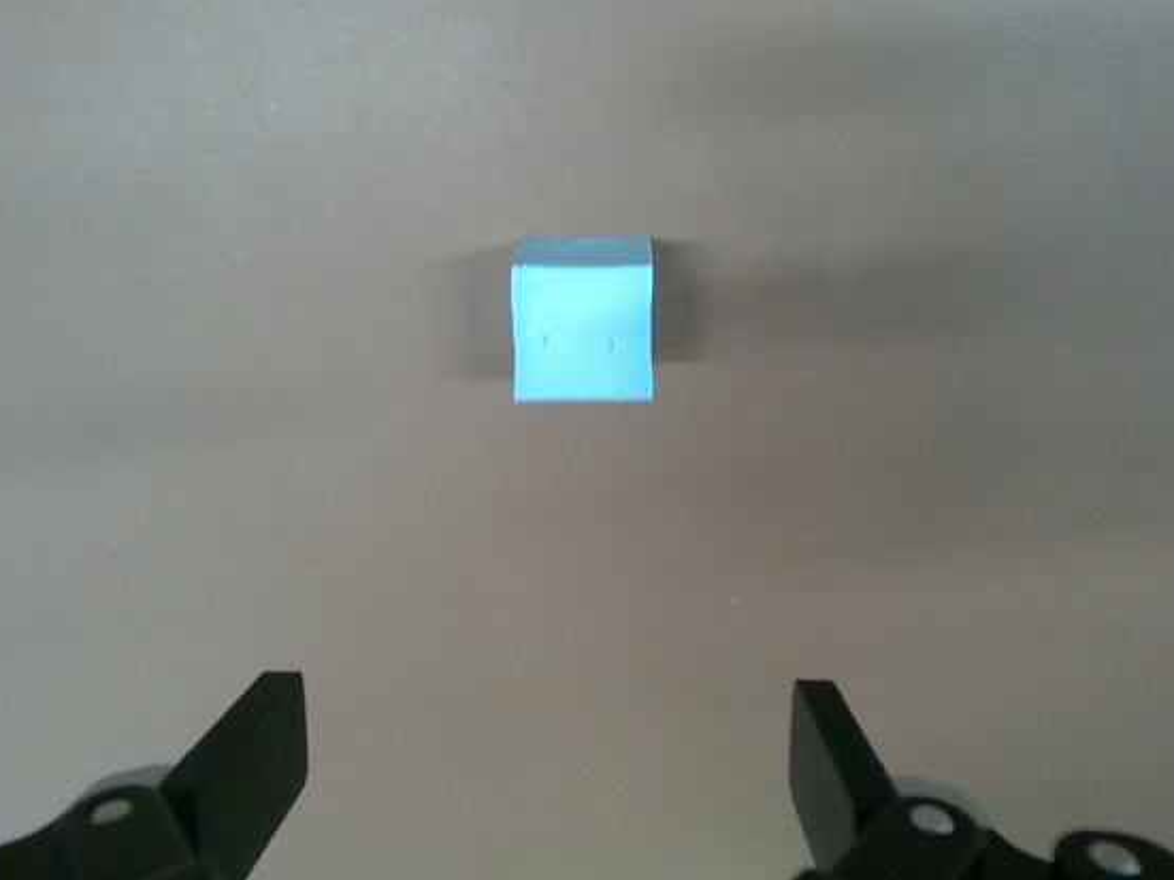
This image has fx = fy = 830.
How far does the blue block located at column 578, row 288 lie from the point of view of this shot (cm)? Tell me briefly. The camera is separated from the blue block located at column 578, row 288 by 33.9 cm.
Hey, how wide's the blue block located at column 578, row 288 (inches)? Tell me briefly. The width of the blue block located at column 578, row 288 is 2.2 in.
